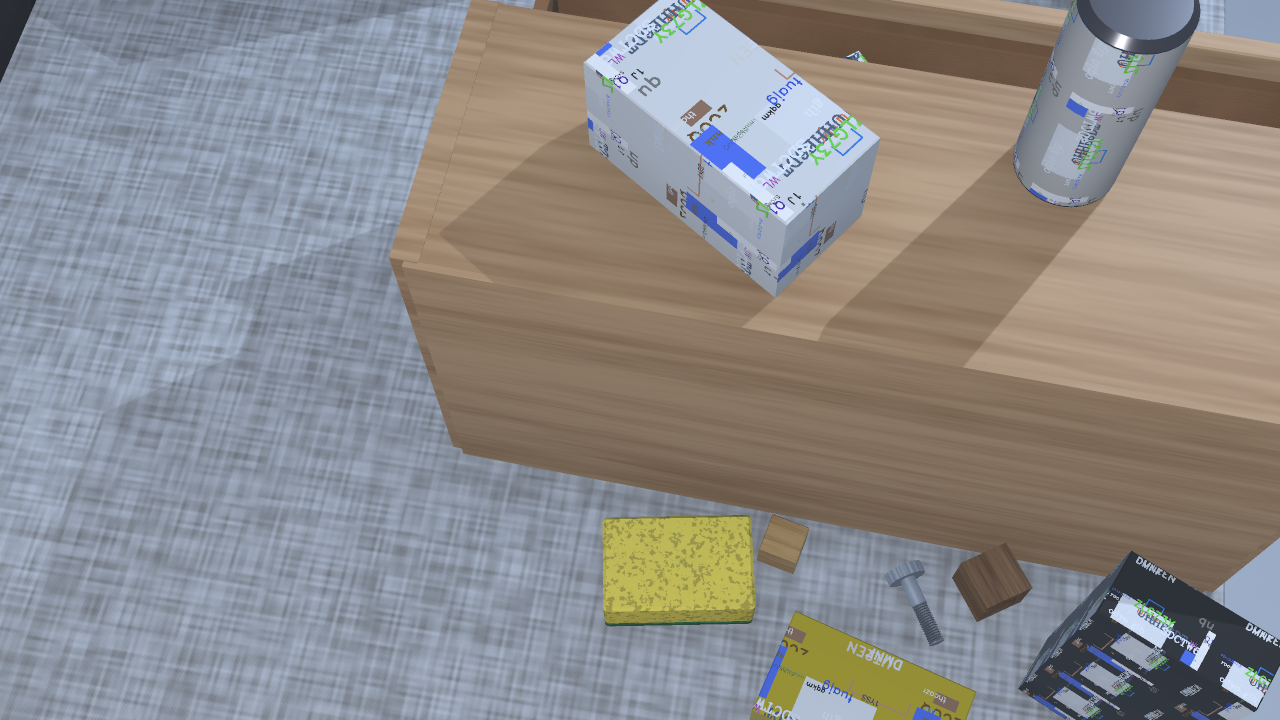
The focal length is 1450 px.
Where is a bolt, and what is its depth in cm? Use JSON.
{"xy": [915, 597], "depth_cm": 89.7}
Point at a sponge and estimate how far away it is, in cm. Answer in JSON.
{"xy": [678, 570], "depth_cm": 88.5}
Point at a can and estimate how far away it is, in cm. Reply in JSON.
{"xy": [1099, 94], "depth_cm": 65.1}
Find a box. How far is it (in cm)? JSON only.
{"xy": [728, 139], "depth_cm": 67.3}
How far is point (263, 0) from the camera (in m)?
1.120
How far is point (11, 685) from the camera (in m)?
0.897
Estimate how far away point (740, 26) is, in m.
0.854
